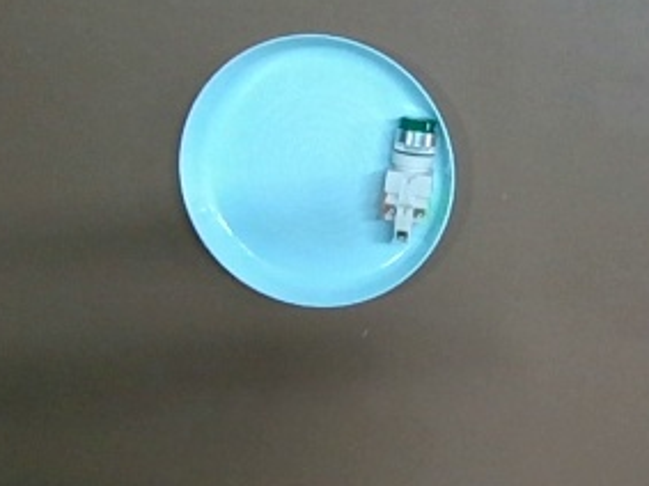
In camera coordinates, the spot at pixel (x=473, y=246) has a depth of 24.0 inches.
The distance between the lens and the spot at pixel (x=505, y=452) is 25.4 inches.
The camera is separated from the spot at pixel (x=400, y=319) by 25.0 inches.
